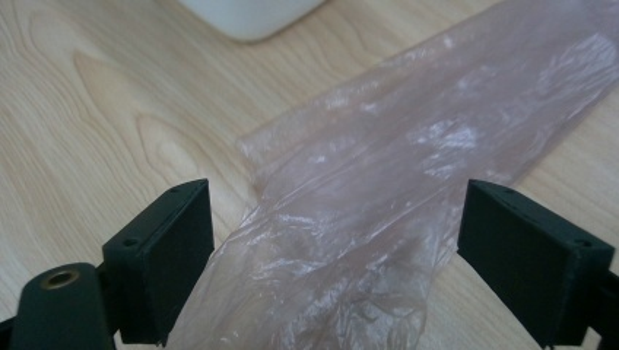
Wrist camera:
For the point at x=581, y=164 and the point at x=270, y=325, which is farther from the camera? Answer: point at x=581, y=164
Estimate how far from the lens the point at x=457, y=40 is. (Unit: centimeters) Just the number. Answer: 19.3
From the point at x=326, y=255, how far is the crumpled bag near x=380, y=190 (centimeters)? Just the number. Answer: 3.9
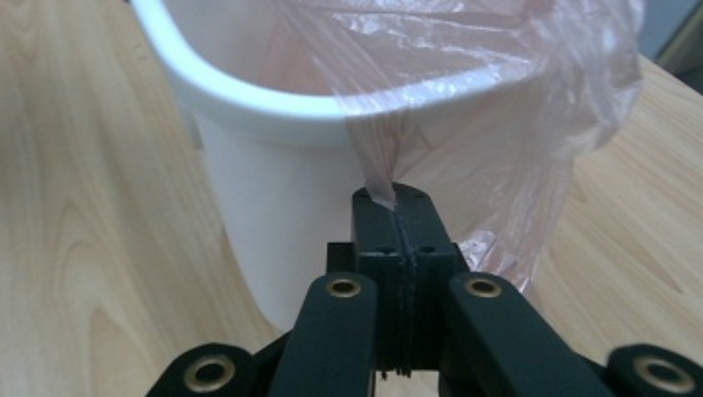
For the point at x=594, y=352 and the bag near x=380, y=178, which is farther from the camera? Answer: point at x=594, y=352
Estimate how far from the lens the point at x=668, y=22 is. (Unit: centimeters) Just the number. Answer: 123.1
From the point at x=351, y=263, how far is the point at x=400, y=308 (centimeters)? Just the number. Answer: 1.4
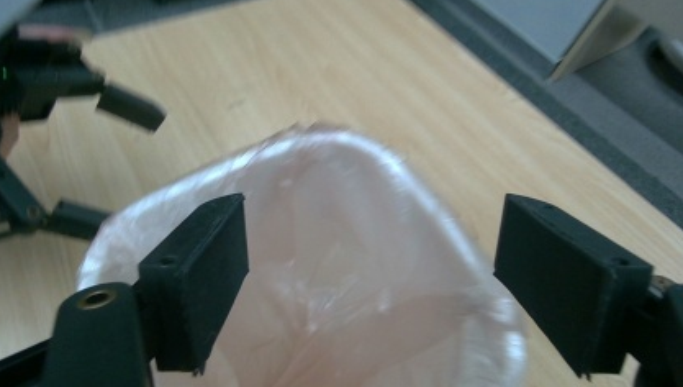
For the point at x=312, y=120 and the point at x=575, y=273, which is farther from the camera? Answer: point at x=312, y=120
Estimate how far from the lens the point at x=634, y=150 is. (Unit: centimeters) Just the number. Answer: 124.0
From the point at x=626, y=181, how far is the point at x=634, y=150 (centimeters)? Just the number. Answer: 16.9
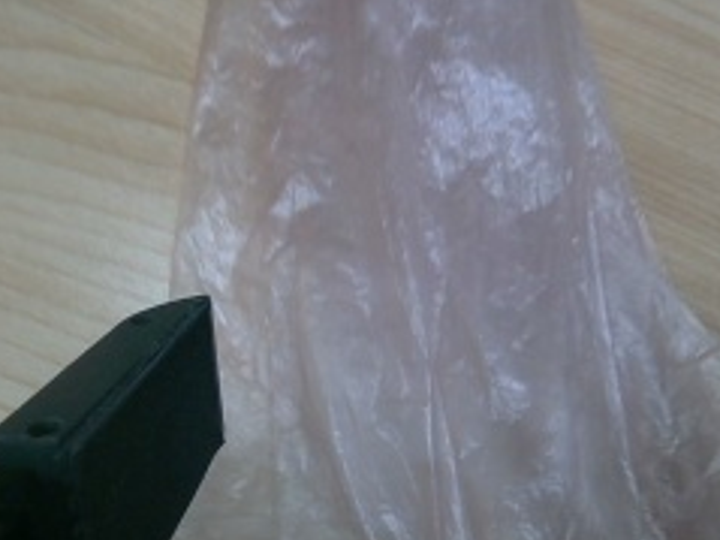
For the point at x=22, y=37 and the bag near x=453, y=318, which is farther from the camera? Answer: point at x=22, y=37
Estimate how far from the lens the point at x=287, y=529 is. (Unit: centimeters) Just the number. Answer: 11.1
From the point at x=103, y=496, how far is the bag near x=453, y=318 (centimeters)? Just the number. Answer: 7.5
